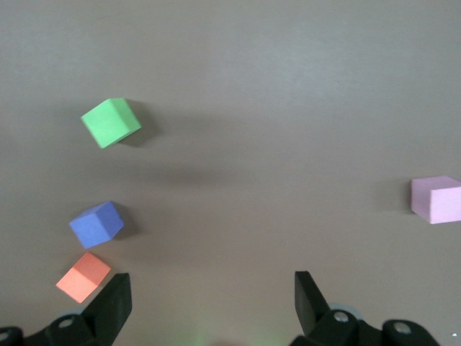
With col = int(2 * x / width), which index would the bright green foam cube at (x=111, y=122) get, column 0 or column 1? column 0
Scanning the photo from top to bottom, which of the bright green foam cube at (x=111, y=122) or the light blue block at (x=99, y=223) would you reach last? the light blue block
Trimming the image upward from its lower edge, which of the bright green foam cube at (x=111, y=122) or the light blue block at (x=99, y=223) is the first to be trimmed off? the light blue block
